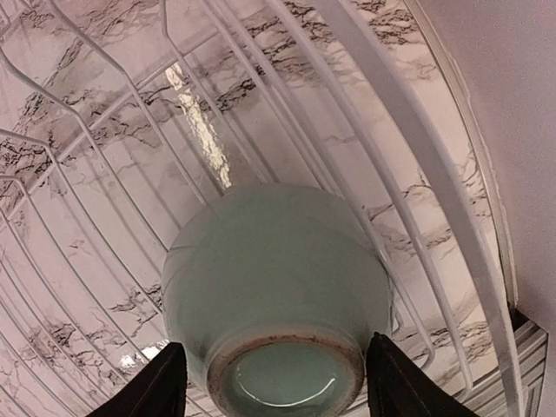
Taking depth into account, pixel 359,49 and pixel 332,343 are 14.6 centimetres apart.
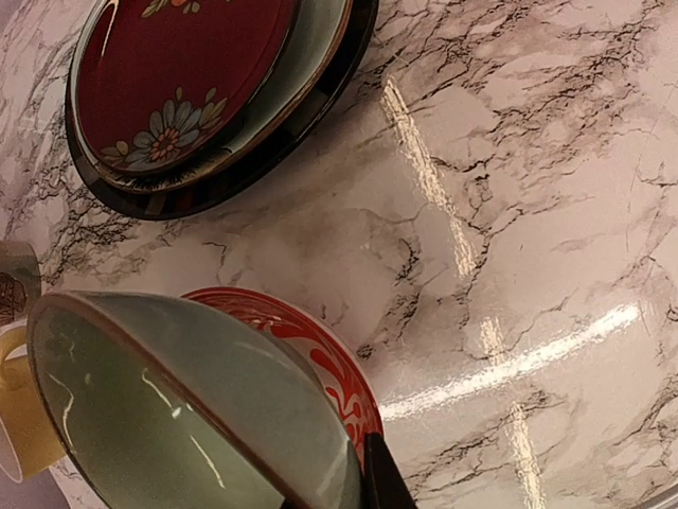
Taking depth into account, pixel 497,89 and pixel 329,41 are 8.2 centimetres apart.
